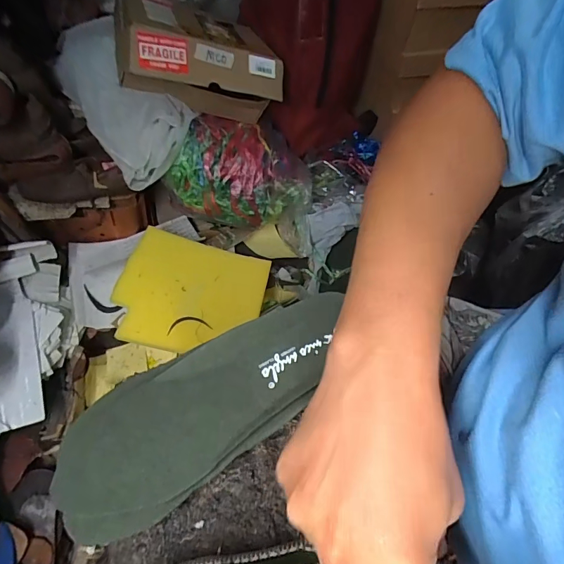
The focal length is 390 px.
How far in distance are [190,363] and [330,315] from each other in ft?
0.410

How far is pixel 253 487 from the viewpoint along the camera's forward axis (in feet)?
1.010

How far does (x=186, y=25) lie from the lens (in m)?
0.662

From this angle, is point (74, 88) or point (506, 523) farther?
point (74, 88)

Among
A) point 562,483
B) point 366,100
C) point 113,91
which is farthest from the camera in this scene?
point 366,100

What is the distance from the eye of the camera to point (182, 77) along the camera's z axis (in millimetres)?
610

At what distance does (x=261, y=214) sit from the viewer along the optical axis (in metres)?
0.813

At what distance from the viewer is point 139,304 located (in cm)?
73.0

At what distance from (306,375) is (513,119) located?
0.740 ft

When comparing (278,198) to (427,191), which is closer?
(427,191)

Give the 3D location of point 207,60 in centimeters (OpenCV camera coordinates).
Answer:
(-12.1, -35.8, 63.5)

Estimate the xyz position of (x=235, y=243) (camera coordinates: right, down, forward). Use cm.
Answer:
(-10.3, -8.5, 86.6)

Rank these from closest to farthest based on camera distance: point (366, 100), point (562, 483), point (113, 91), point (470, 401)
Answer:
point (562, 483) → point (470, 401) → point (113, 91) → point (366, 100)

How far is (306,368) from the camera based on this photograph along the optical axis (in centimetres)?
31.8

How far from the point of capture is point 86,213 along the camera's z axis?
0.802 metres

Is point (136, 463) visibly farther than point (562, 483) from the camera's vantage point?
Yes

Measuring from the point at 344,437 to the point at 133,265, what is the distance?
65.9cm

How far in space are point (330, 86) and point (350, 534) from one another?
0.791 metres

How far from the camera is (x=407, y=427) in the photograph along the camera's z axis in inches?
7.11

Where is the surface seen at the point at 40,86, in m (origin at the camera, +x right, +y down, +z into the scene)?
(-0.412, -0.333, 0.668)

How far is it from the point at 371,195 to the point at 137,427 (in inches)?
9.75

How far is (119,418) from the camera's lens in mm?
314

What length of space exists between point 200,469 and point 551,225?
748mm
